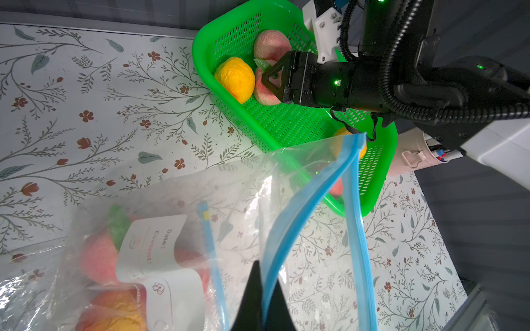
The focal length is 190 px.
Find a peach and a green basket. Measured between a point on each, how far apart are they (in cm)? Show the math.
Peach: pixel (271, 44), depth ≈ 34.0 cm
Green basket: pixel (282, 125), depth ≈ 38.7 cm
Gap across the image ≈ 13.3 cm
Depth gap = 38.7 − 34.0 = 4.7 cm
Distance = √(gap across the image² + depth gap²) = √(13.3² + 4.7²) = 14.1 cm
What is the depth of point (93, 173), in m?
0.26
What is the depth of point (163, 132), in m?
0.30
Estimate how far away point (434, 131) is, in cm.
17.2
